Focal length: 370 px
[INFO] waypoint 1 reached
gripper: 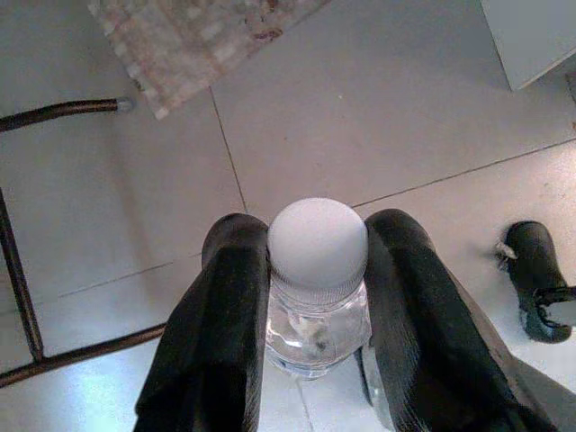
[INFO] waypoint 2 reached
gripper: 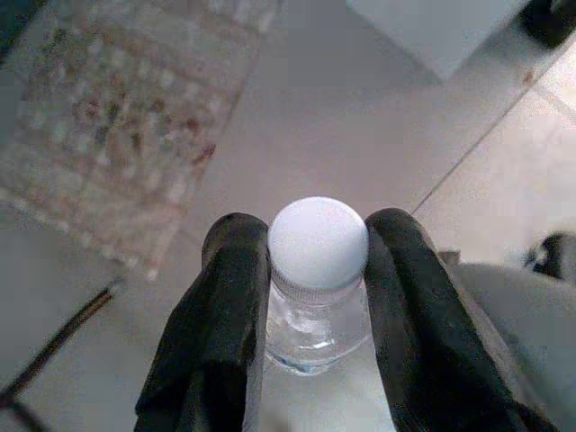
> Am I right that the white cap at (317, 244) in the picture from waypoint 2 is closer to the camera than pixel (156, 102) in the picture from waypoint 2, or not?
Yes.
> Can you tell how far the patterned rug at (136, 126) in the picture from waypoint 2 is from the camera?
Roughly 0.678 m from the viewpoint.
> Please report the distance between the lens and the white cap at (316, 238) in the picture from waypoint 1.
Roughly 0.091 m.
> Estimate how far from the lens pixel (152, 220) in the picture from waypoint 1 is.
0.686 m from the camera.
